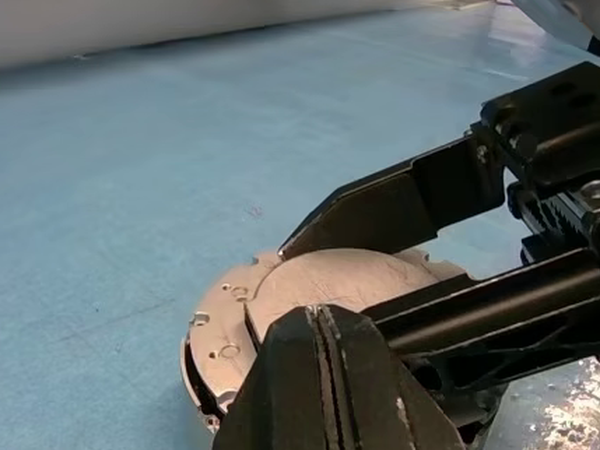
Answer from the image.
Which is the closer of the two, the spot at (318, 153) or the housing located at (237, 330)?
housing located at (237, 330)
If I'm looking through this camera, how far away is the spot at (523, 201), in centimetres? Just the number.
15
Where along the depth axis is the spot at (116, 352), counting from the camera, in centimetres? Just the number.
20
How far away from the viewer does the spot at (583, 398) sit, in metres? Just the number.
0.21
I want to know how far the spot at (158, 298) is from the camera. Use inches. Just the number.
9
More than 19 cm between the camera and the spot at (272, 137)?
yes
